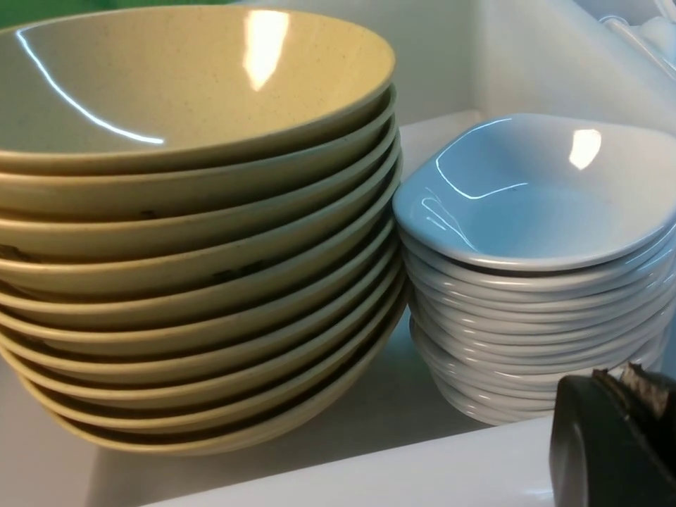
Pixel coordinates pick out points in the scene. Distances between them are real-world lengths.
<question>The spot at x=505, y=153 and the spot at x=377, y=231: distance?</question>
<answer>Around 9.2 cm</answer>
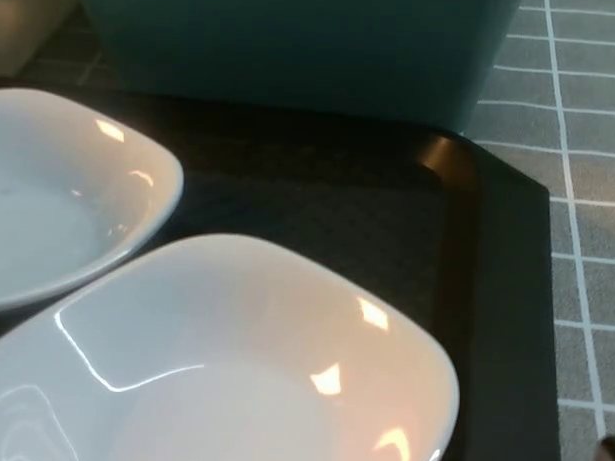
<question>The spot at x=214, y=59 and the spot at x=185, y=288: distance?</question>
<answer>Around 15.0 cm</answer>
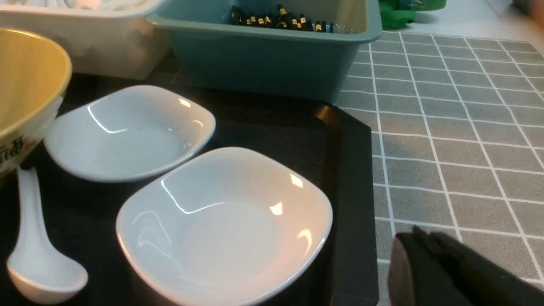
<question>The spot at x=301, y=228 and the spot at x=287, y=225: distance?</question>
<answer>Around 1.4 cm</answer>
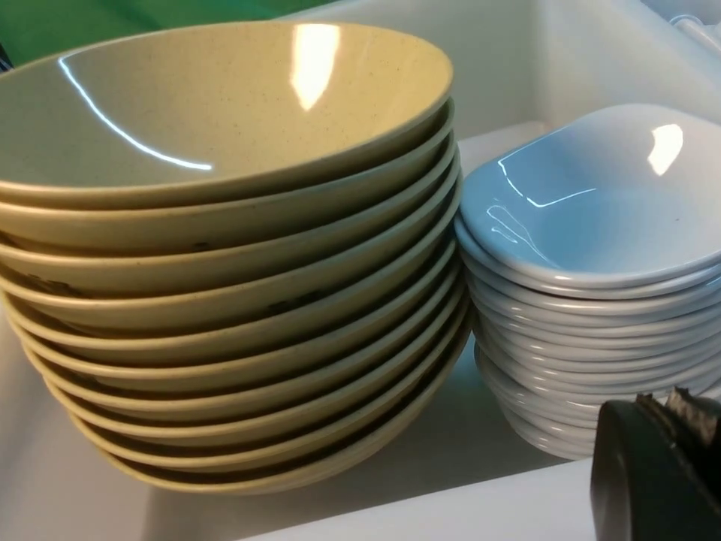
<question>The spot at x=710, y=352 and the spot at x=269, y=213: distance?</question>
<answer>Around 16.9 cm</answer>
